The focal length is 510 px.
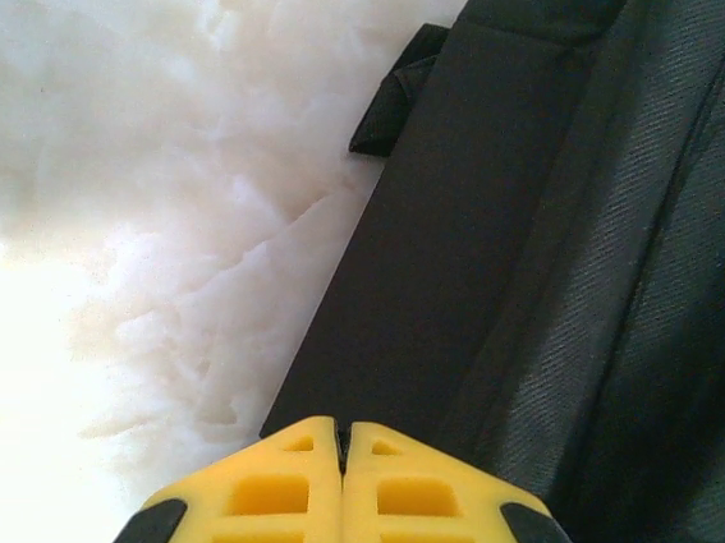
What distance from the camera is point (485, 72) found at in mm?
167

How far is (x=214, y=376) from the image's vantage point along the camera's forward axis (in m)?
0.172

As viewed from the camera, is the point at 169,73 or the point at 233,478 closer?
the point at 233,478

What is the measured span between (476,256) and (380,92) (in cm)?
8.4

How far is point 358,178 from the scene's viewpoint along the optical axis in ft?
0.658

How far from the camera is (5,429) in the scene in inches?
5.48

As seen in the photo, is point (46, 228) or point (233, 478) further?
point (46, 228)

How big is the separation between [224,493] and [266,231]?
0.406 ft

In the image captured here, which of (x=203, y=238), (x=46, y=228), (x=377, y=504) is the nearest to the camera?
(x=377, y=504)

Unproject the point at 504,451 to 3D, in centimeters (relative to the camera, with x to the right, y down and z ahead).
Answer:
(2.8, 3.6, 10.2)

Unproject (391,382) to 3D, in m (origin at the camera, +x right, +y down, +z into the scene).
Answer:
(0.008, 0.033, 0.149)

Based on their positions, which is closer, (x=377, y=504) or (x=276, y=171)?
(x=377, y=504)

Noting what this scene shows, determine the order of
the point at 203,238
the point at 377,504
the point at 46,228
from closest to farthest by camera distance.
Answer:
the point at 377,504 → the point at 46,228 → the point at 203,238

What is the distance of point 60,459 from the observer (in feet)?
0.482

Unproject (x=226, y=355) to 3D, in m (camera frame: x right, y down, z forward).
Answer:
(-0.047, 0.029, 0.174)

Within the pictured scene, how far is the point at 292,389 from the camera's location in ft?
0.549

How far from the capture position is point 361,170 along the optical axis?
20.1cm

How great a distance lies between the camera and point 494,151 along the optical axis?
15.7 cm

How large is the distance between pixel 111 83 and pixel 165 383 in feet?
0.318

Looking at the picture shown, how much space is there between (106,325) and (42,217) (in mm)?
37

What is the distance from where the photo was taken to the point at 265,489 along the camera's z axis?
0.236 feet

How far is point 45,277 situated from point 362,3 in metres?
0.154

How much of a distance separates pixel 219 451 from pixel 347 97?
0.460 ft
